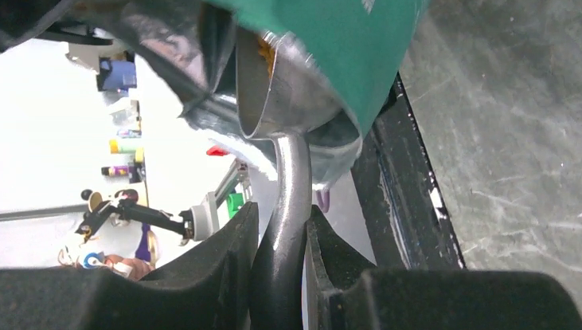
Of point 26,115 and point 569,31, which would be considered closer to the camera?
point 569,31

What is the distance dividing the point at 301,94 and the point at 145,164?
8.581 feet

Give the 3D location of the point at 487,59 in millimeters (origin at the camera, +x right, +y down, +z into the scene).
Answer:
(161, -86, 278)

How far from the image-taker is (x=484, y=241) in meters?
0.288

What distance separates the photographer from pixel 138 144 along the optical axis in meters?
2.494

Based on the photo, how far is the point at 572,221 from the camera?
230mm

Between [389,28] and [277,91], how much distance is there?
4.9cm

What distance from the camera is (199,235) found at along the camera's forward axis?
1.009 m

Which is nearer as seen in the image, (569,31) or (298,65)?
(298,65)

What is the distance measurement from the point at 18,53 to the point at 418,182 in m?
3.208

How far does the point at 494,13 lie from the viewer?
0.271 metres

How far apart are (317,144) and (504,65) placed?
0.214 meters

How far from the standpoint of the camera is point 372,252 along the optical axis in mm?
418

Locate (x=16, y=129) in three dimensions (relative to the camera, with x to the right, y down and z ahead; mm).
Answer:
(-1908, -246, 2402)

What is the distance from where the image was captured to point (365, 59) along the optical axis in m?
0.119

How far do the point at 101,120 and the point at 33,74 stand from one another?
594 millimetres

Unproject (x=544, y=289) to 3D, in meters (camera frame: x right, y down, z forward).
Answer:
(0.024, 0.012, 0.032)

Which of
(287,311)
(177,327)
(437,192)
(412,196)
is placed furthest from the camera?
(412,196)

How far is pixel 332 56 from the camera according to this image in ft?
0.365

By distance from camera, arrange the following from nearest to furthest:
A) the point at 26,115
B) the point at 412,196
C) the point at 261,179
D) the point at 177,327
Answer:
1. the point at 177,327
2. the point at 412,196
3. the point at 261,179
4. the point at 26,115

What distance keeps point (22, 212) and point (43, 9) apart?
106.84 inches

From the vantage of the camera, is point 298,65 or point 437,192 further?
point 437,192

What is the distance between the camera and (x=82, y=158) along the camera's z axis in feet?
8.169
